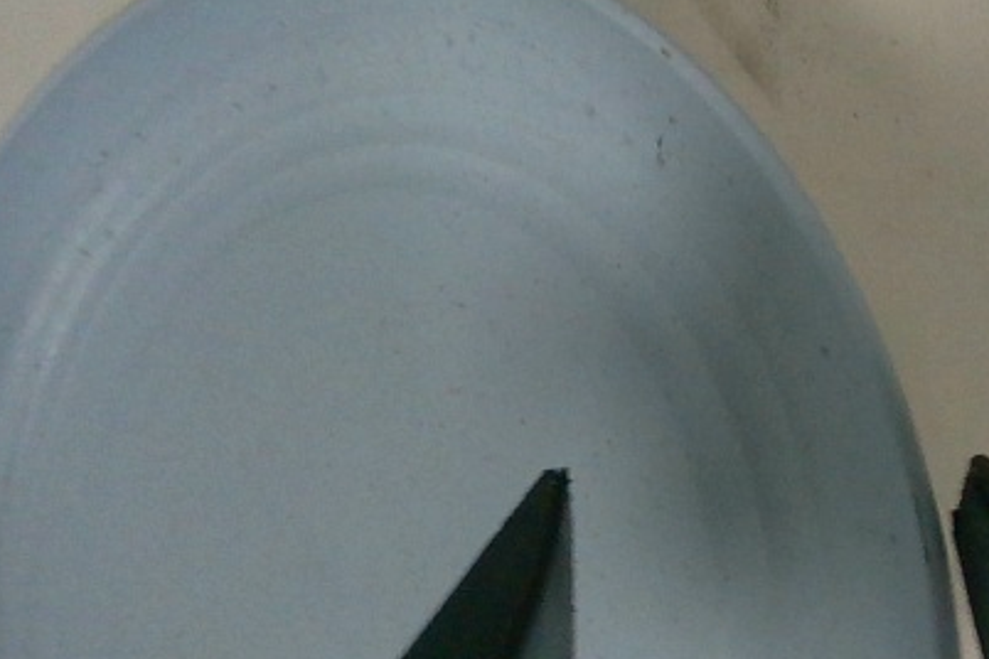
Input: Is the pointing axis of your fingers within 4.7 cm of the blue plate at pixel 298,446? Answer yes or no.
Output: No
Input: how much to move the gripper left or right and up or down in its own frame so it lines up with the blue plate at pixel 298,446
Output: Left by 7.6 cm and down by 5.9 cm
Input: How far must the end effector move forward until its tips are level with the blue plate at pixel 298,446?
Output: Around 7.3 cm
